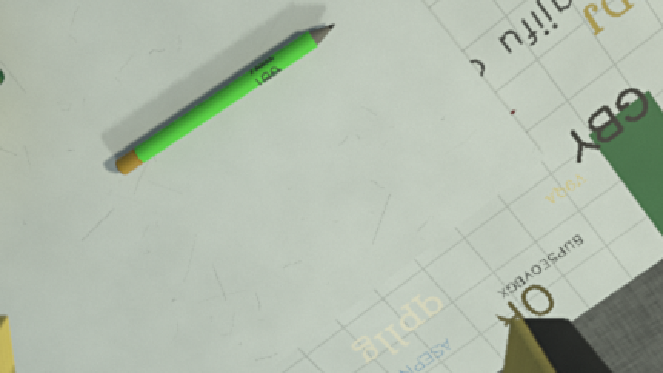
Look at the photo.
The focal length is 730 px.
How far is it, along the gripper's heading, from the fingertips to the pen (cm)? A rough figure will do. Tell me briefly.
22 cm from the fingertips.

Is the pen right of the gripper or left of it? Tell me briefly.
Easy: left.

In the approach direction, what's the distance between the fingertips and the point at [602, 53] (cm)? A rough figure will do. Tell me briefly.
Something like 23 cm.

